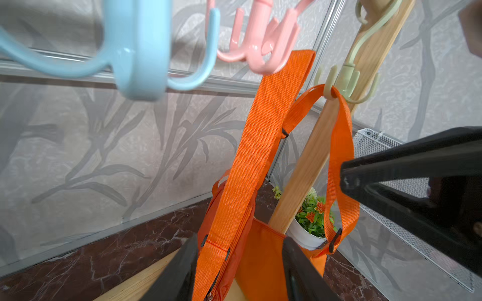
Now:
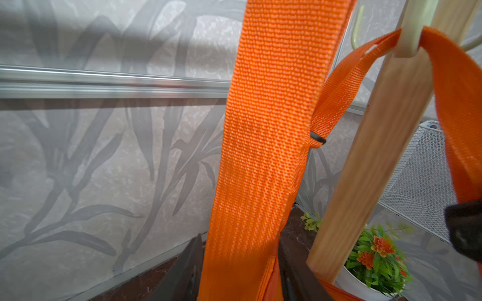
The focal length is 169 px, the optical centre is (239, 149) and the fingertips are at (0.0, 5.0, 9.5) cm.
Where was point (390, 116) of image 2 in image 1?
[328, 126]
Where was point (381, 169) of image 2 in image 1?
[319, 158]
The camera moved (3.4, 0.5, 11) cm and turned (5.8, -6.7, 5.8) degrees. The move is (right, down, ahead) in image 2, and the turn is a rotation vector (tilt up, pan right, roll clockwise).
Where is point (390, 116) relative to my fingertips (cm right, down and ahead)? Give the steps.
In image 1: (328, 126)
Lens distortion: small
Without the rotation = (328, 126) rotated by (-5.8, 6.7, -5.8) degrees = (352, 132)
Disparity in x = 352 − 390 = -38 px
Pixels from centre = 352 − 239 = 113 px
Depth = (focal length × move right − pixels from centre × move ahead) ÷ disparity = (169 × 3.4 − 113 × 11) ÷ (-38) = (574.6 − 1243) ÷ (-38) = -668.4 ÷ (-38) = 17.6 cm
Right of the camera ≈ 15.7 cm
Down from the camera ≈ -3.2 cm
Offset = (right, down, depth) − fingertips = (15.7, -3.2, 17.6) − (0.0, 5.0, 9.5) = (15.7, -8.2, 8.1) cm
Is that point where the fingertips would close? no
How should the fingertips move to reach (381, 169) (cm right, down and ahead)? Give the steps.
In image 1: (319, 158)
Lens distortion: small
Without the rotation = (319, 158) rotated by (-5.8, 6.7, -5.8) degrees = (347, 167)
Disparity in x = 347 − 381 = -34 px
Pixels from centre = 347 − 239 = 108 px
Depth = (focal length × move right − pixels from centre × move ahead) ÷ disparity = (169 × 3.4 − 108 × 11) ÷ (-34) = (574.6 − 1188) ÷ (-34) = -613.4 ÷ (-34) = 18.0 cm
Right of the camera = (x − centre x) × depth ÷ focal length = (381 − 239) × 18.0 ÷ 169 = 15.1 cm
Down from the camera = (y − centre y) × depth ÷ focal length = (169 − 149) × 18.0 ÷ 169 = 2.1 cm
Offset = (right, down, depth) − fingertips = (15.1, 2.1, 18.0) − (0.0, 5.0, 9.5) = (15.1, -2.9, 8.5) cm
Is that point where the fingertips would close? no
